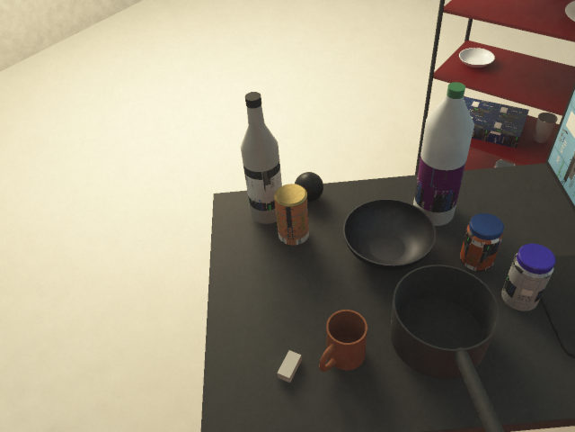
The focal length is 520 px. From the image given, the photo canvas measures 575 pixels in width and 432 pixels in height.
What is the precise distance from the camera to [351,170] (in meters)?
2.37

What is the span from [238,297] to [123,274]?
1.16 metres

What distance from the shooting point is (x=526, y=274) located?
2.889 ft

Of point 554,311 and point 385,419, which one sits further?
point 554,311

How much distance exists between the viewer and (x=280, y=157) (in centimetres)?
246.9

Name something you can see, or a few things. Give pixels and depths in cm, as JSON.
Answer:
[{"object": "ball", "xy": [311, 184], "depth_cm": 114.0}, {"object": "jar", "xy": [528, 276], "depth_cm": 87.9}, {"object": "bottle", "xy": [444, 156], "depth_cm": 97.8}, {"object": "mug", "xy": [344, 332], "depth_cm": 92.3}]

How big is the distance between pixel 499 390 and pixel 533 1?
144.2cm

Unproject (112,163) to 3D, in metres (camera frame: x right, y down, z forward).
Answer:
(-0.848, -0.255, 2.523)

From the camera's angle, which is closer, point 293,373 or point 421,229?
point 293,373

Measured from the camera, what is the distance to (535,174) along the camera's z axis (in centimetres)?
120.4

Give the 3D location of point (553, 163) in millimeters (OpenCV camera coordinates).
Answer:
(533, -105, 1040)

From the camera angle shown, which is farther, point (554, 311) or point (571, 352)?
point (554, 311)

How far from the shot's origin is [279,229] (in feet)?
3.53

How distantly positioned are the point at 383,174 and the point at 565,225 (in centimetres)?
128.0

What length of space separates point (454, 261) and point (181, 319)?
112.3cm

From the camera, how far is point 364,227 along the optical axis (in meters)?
1.10

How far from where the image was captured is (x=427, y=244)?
1.04m

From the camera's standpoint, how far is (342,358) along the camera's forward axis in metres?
0.86
